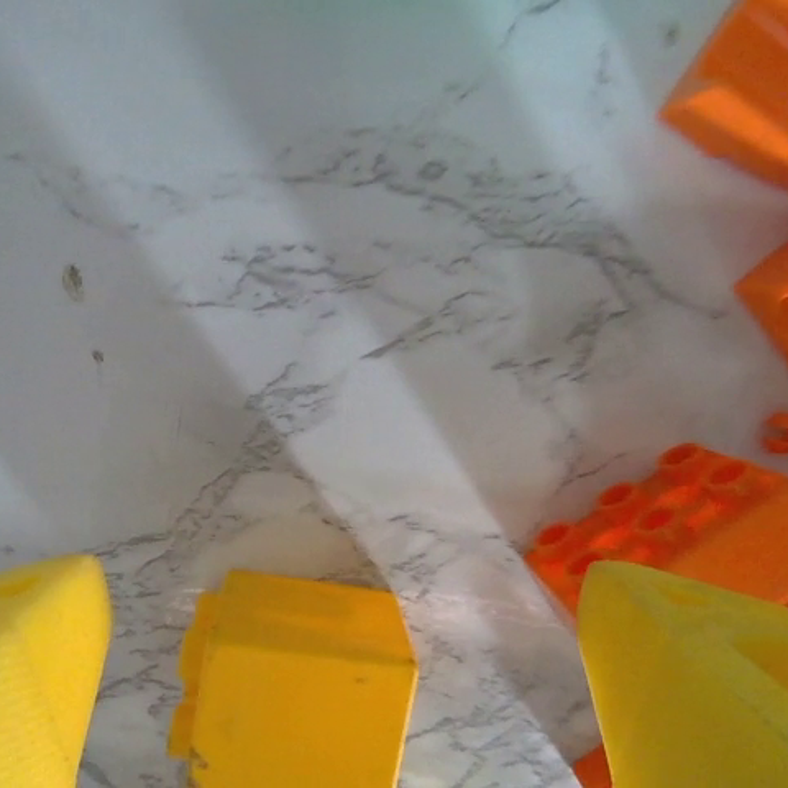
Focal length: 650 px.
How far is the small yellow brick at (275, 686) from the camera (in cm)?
11.8
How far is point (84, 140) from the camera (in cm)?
13.0
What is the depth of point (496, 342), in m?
0.140
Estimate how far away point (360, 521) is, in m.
0.143
